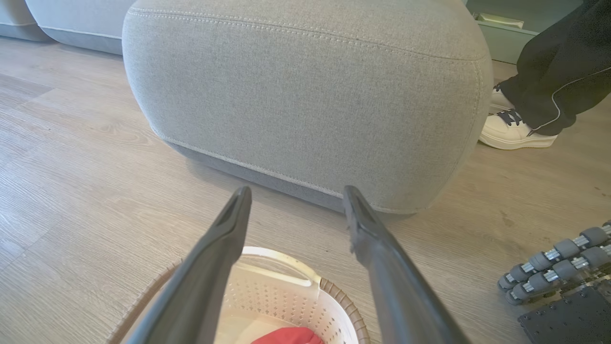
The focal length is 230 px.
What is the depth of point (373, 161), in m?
0.307
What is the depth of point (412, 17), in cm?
26.2
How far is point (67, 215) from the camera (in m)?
0.448
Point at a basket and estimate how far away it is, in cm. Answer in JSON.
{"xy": [286, 260], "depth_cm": 23.9}
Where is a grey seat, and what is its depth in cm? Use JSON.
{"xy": [306, 105], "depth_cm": 29.6}
